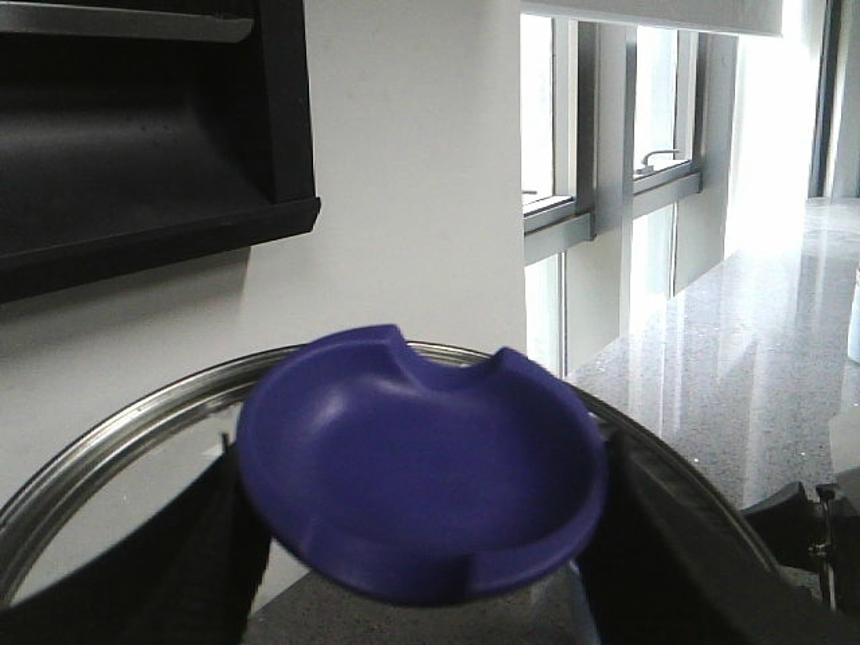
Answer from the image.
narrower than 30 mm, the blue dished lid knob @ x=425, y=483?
no

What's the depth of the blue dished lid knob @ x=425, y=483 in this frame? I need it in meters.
0.110 m

